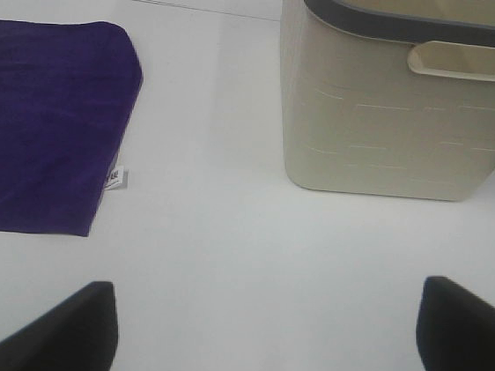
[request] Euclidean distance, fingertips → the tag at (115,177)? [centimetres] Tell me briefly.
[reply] The straight-line distance between the gripper tips and the tag at (115,177) is 36.9 centimetres.
